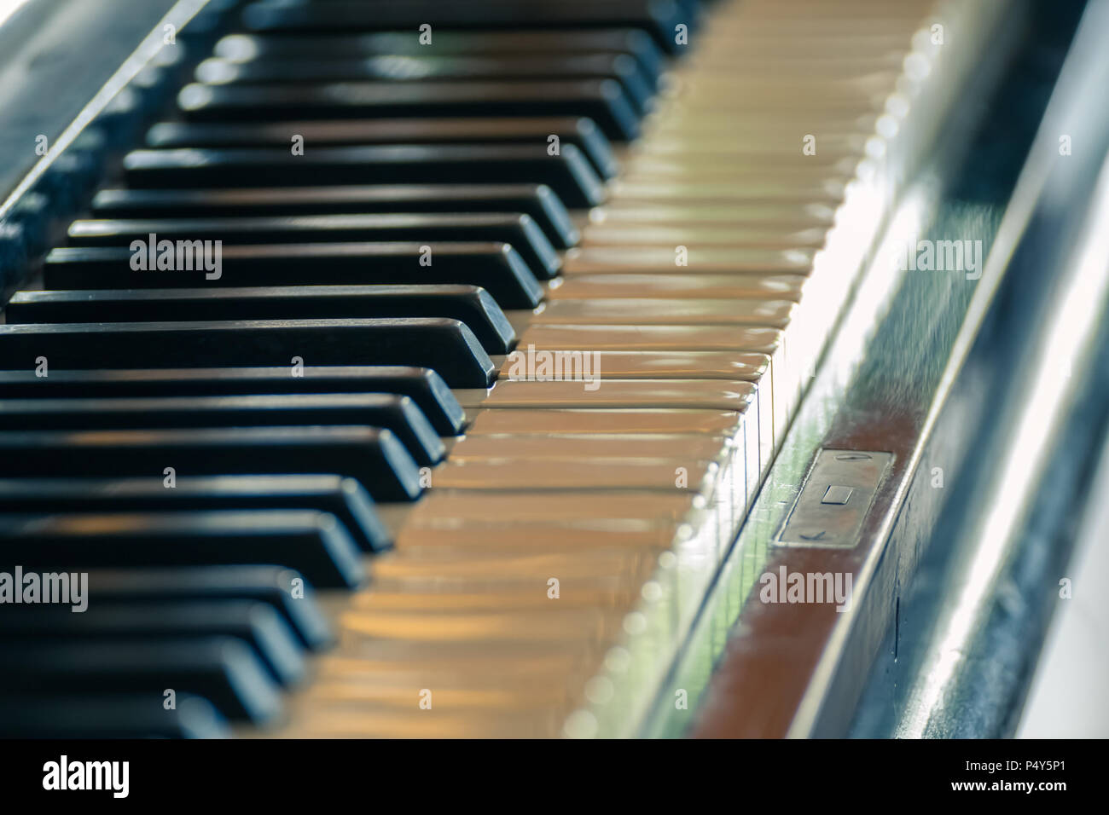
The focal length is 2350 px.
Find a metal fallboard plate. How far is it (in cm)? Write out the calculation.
Pixel: (834, 499)
Edge pixels: (797, 546), (874, 452)
Apparent size = sqrt((874 - 797)**2 + (546 - 452)**2) = 122 px
True size ~ 2.1 cm
Depth = focal length * true size / apparent size = 2350 * 2.1 / 122 = 40.5 cm
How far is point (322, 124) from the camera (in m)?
0.515
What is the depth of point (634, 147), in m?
0.519
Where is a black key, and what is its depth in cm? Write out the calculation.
Pixel: (266, 307)
Edge pixels: (9, 303), (502, 312)
Apparent size = sqrt((502 - 9)**2 + (312 - 303)**2) = 493 px
True size ~ 9.2 cm
Depth = focal length * true size / apparent size = 2350 * 9.2 / 493 = 43.9 cm
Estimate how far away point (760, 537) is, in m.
0.389
